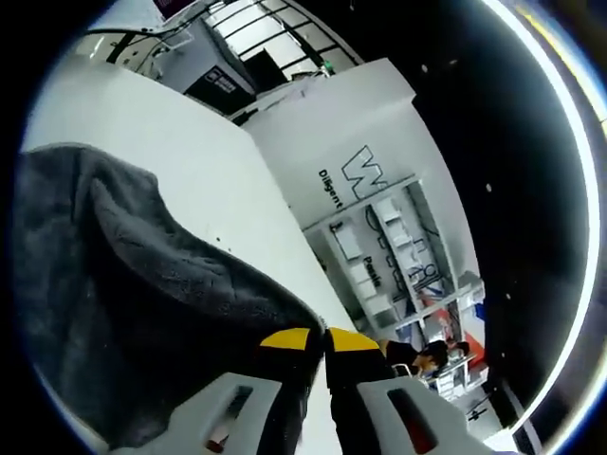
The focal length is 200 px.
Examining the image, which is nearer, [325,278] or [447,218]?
[325,278]

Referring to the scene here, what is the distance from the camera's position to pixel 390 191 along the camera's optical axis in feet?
6.263

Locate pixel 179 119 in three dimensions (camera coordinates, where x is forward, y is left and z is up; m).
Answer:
(0.359, 0.345, 0.298)

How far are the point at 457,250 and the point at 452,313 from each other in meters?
0.962

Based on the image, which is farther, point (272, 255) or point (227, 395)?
point (272, 255)

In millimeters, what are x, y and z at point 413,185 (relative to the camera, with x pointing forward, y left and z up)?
(2070, -1139, 592)

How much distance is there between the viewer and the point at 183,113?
1.253 feet

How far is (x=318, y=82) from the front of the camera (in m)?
2.083

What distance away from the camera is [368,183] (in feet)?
8.225

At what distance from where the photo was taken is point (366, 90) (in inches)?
81.18

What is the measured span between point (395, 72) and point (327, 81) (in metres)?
0.974

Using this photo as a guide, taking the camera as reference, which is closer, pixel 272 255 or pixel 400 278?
pixel 272 255

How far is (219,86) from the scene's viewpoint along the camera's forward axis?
150.7 centimetres

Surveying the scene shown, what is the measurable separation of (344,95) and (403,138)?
981 mm

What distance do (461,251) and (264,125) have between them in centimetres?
340.1

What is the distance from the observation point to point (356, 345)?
0.084 meters

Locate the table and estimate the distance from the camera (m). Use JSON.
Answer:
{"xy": [180, 180], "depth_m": 0.314}

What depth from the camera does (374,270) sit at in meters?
2.719

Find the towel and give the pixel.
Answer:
[141, 322]
